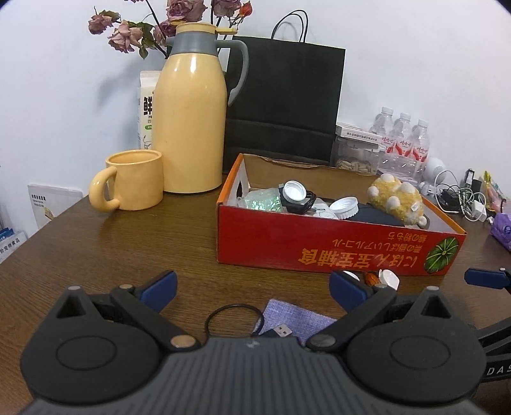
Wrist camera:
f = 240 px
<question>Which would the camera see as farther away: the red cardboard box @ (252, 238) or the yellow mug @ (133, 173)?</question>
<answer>yellow mug</answer>
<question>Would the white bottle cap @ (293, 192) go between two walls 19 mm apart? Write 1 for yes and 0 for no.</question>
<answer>0</answer>
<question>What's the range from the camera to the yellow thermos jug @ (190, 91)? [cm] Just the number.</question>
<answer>34.1</answer>
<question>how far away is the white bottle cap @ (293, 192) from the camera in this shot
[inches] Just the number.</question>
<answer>11.7</answer>
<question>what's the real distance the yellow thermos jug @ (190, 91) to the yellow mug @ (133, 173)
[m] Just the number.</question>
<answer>0.159</answer>
